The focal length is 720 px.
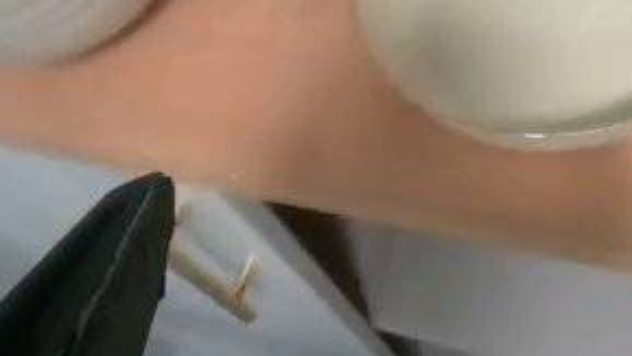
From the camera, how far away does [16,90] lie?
374 mm

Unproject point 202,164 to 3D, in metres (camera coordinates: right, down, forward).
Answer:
(-0.046, -0.005, 0.312)

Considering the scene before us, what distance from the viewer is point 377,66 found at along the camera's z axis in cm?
28.7

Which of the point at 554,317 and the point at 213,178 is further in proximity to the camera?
the point at 554,317

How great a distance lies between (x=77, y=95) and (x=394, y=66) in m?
0.160

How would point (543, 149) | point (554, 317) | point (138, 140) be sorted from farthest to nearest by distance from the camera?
point (554, 317) > point (138, 140) > point (543, 149)

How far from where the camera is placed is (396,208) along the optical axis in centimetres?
27.1

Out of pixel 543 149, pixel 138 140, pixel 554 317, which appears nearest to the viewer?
pixel 543 149

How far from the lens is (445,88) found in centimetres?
29.0

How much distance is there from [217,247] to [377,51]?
16.7 centimetres

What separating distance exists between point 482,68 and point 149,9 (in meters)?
0.176

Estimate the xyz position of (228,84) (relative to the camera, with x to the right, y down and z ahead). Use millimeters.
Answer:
(-37, -42, 332)

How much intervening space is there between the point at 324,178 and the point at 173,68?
104 millimetres

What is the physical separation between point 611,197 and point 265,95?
153mm

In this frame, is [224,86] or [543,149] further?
[224,86]

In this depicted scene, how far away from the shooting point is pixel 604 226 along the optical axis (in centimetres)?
24.1

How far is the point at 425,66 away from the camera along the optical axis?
0.299m

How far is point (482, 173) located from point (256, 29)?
13.7 cm

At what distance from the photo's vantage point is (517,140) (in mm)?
244

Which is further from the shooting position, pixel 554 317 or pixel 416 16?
pixel 554 317

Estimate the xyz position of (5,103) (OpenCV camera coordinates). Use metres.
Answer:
(-0.149, -0.035, 0.372)

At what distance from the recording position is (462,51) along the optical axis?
300mm

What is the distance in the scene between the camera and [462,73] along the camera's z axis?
29.3 cm
